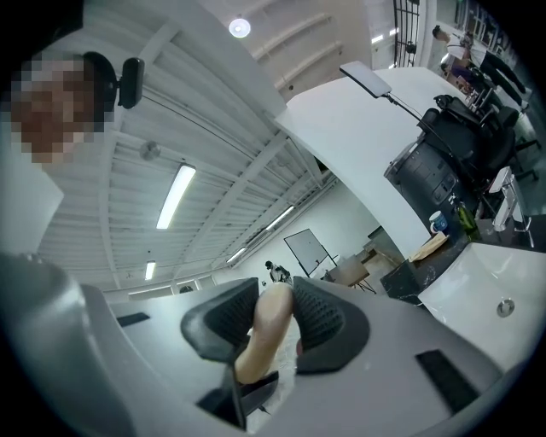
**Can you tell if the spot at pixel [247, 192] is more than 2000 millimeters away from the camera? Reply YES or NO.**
YES

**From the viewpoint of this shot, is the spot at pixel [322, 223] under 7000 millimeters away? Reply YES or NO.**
YES

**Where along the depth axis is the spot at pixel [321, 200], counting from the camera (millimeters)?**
4737 millimeters

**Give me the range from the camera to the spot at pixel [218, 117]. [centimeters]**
132.0 centimeters

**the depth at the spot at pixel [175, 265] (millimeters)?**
3650 millimeters

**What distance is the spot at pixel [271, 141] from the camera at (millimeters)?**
2079 millimeters

